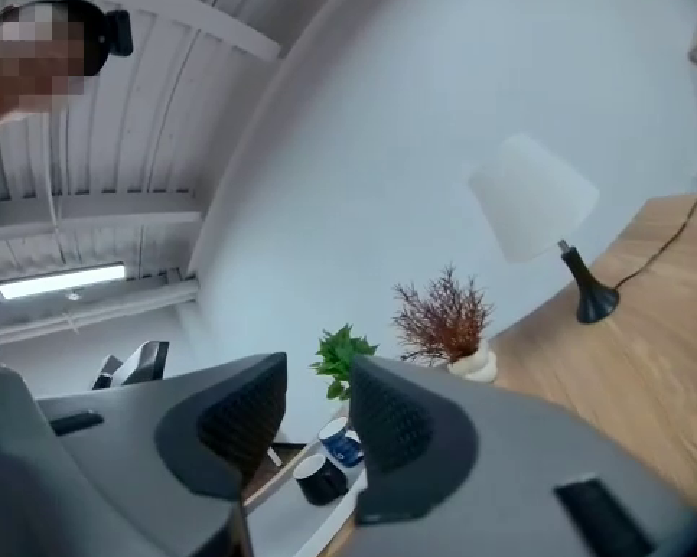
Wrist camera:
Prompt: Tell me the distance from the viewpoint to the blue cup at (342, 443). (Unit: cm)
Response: 40.0 cm

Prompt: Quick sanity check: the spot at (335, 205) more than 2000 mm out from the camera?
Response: No

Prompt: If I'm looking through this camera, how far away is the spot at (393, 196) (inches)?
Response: 43.4 in

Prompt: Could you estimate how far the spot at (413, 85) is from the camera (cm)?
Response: 86.5 cm

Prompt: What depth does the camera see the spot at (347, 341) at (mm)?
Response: 691 mm

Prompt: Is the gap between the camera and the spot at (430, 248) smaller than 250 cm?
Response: Yes

